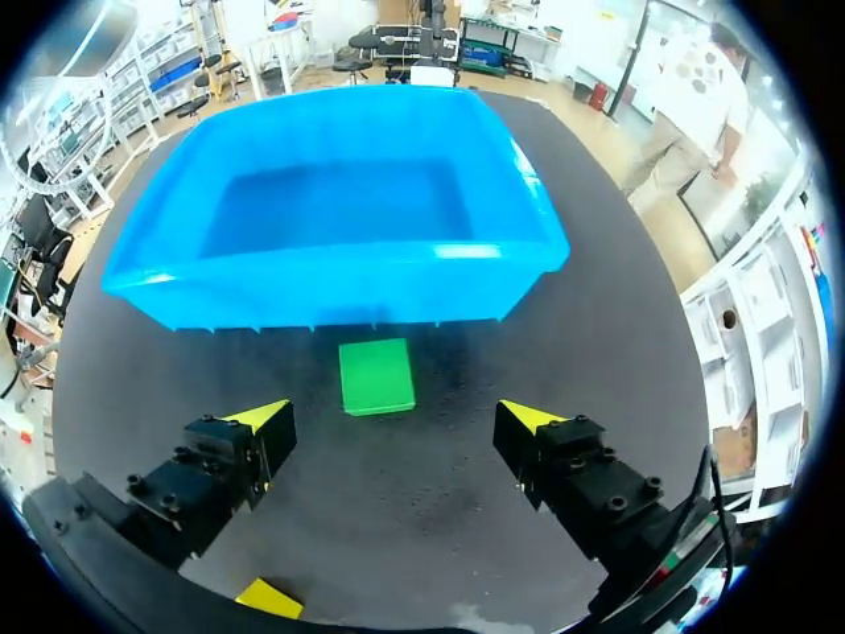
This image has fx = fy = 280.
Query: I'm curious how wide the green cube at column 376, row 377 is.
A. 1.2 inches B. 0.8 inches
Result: A
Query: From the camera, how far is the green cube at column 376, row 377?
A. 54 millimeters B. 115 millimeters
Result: B
